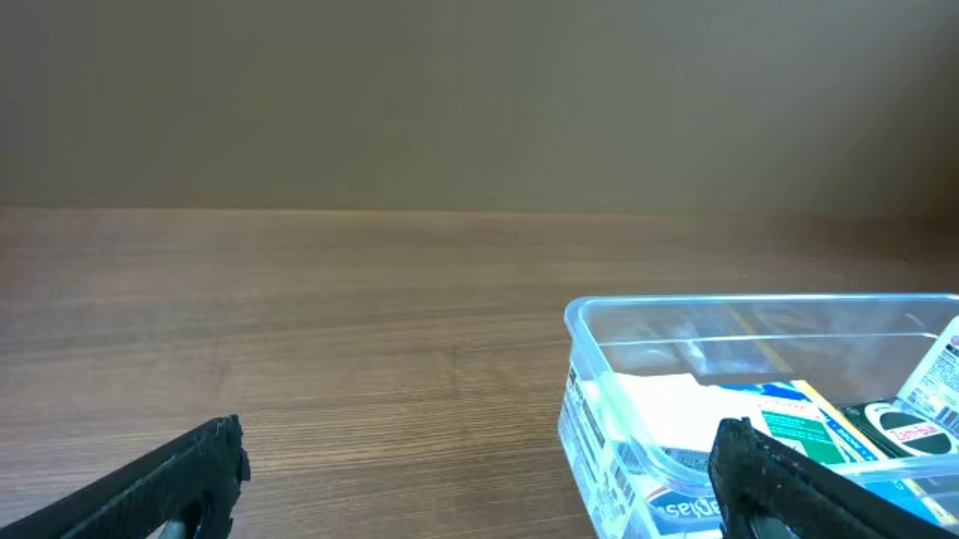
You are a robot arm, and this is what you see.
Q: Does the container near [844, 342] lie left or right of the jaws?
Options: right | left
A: right
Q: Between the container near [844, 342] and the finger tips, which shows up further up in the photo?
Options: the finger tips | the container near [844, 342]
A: the container near [844, 342]
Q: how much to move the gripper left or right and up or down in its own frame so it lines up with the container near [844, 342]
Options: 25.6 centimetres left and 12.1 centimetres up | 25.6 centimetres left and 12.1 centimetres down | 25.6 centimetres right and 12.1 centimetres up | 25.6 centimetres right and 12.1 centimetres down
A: 25.6 centimetres right and 12.1 centimetres down
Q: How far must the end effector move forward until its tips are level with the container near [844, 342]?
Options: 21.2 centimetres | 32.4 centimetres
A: 21.2 centimetres
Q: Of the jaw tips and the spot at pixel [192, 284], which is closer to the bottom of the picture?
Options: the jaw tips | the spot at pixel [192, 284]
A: the jaw tips
